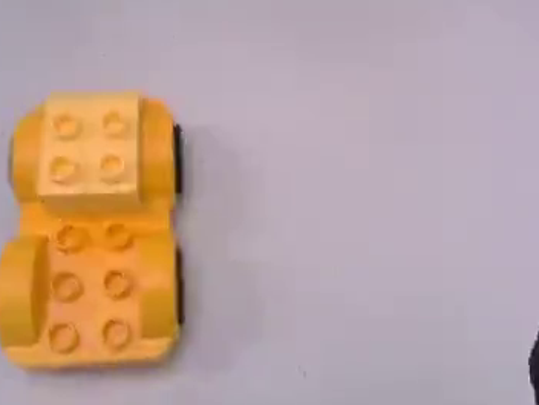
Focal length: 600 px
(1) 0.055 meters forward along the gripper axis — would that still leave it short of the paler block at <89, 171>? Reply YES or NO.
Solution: YES
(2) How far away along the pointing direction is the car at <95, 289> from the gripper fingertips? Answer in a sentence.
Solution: In the pointing direction, the distance still to close between the jaws and the car at <95, 289> is 0.081 meters.
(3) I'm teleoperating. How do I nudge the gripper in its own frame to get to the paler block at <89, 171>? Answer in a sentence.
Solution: Using the gripper's own axes, the move from the fingertips to the paler block at <89, 171> is 0.053 meters left, 0.025 meters down and 0.098 meters forward.
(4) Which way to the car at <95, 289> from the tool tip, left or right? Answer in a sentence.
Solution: For alignment with the car at <95, 289>, the direction of travel is left.
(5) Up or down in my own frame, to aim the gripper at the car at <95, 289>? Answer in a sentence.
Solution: In the end effector's frame, the vertical direction toward the car at <95, 289> is down.
